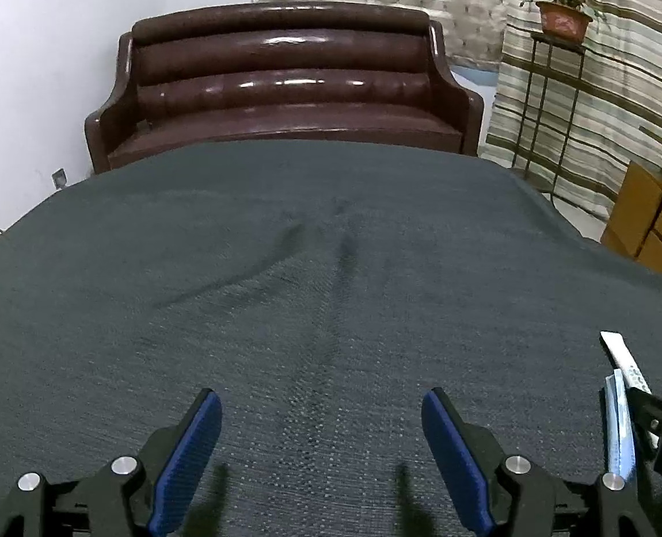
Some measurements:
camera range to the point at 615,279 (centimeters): 25
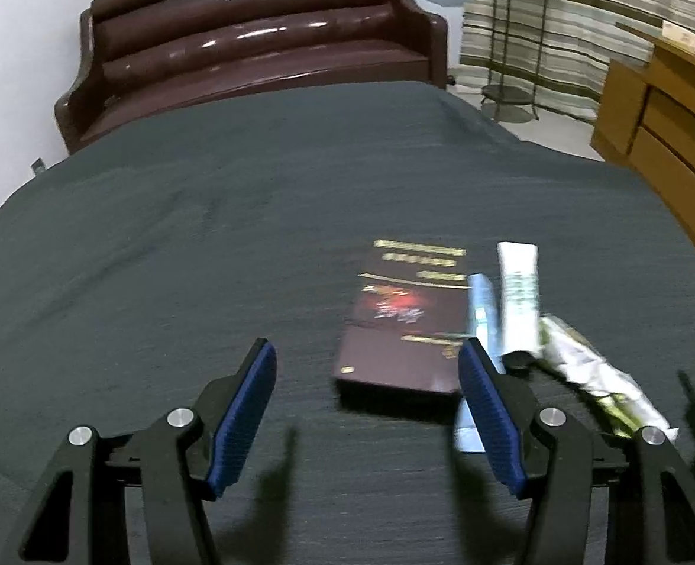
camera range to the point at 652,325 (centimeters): 16
